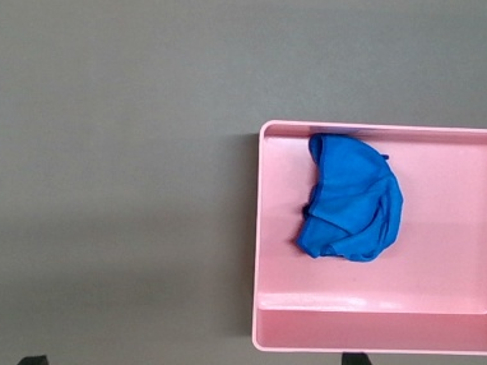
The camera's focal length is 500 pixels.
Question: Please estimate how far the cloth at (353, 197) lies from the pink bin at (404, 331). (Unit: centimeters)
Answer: 16.8cm

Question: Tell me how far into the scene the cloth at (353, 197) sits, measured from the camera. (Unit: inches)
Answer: 22.6in

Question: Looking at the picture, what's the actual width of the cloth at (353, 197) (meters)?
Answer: 0.108m

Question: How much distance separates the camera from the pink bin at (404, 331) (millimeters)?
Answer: 576mm

